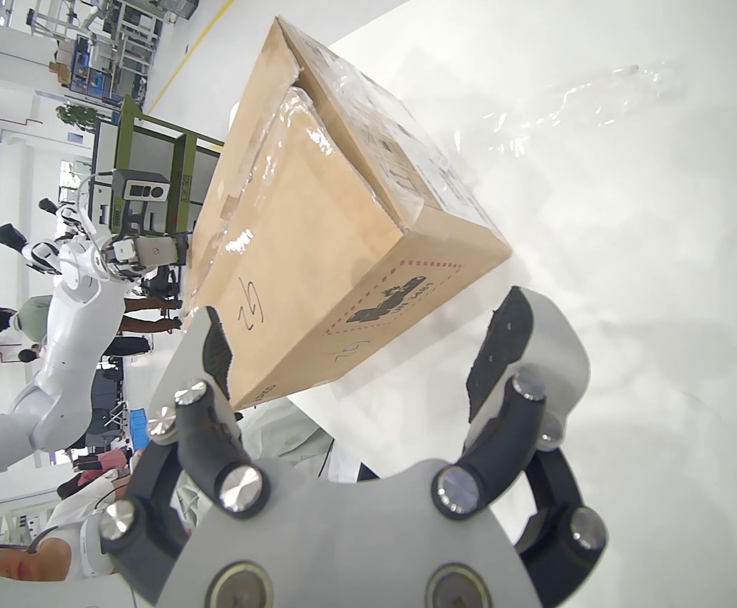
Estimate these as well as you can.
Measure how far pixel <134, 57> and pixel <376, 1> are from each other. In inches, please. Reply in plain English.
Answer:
Pixel <134, 57> and pixel <376, 1> are 228.1 inches apart.
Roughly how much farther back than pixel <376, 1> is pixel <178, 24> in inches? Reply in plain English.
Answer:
Pixel <178, 24> sits deeper in the scene than pixel <376, 1>, by 90.8 inches.
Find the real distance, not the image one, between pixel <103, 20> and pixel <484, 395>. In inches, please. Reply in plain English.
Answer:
The Euclidean distance from pixel <103, 20> to pixel <484, 395> measures 273.4 inches.
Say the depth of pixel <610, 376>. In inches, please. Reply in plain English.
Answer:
Along the camera's viewing axis, pixel <610, 376> is 8.3 inches out.
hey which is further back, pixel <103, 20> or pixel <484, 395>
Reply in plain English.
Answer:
In this photo, of pixel <103, 20> and pixel <484, 395>, the more distant one is pixel <103, 20>.
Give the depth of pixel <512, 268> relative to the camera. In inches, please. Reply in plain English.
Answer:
Pixel <512, 268> sits 10.1 inches from the camera.
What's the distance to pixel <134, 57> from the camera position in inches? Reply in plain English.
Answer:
The depth of pixel <134, 57> is 164.1 inches.
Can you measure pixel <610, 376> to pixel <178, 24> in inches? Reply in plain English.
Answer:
The direct distance between pixel <610, 376> and pixel <178, 24> works out to 227.6 inches.
